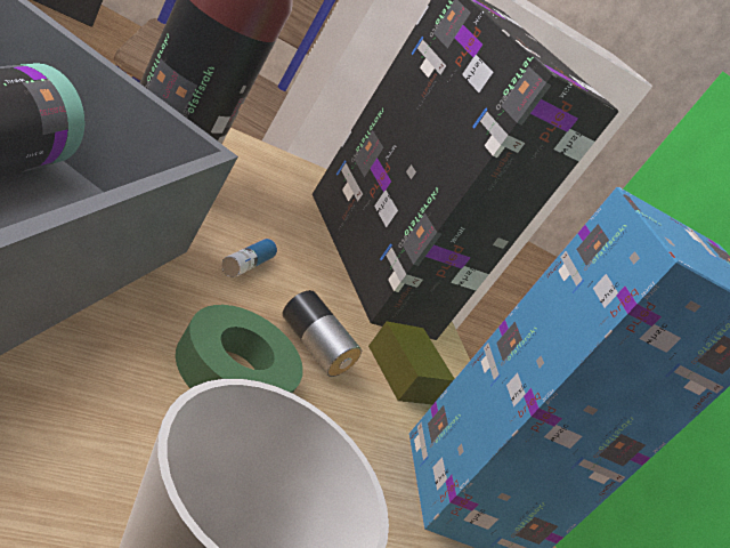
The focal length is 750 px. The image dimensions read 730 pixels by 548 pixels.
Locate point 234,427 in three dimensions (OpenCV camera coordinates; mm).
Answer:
(-50, 59, 287)

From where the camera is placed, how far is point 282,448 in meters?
0.294

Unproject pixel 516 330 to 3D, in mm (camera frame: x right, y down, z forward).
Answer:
(79, 30, 398)

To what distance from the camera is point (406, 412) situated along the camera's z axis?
471mm

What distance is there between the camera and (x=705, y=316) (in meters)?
0.331

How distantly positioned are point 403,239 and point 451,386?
0.129 meters

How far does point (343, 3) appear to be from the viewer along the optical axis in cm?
159.4

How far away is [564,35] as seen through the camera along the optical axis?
62.28 inches

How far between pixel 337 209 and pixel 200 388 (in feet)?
1.177

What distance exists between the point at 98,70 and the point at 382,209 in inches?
8.55

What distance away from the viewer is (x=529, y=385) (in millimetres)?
367

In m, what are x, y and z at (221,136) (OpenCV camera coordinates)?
(-0.097, -0.093, 0.508)

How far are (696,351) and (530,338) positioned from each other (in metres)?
0.076

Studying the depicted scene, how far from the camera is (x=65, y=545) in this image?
27.9 centimetres

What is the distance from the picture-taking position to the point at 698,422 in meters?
0.657

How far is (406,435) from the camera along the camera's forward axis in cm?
45.2

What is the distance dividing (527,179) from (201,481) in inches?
11.62
